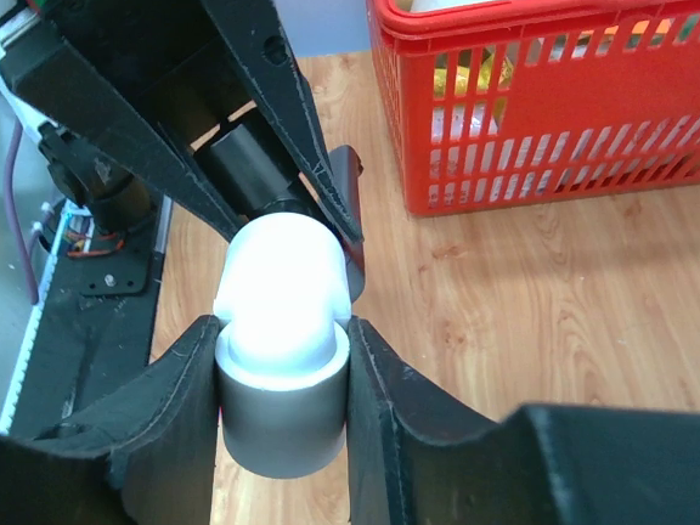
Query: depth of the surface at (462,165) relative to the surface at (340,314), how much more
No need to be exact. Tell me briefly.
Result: 33 centimetres.
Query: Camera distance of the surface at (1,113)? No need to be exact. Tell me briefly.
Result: It's roughly 65 centimetres from the lens.
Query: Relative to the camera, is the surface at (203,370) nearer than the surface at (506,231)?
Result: Yes.
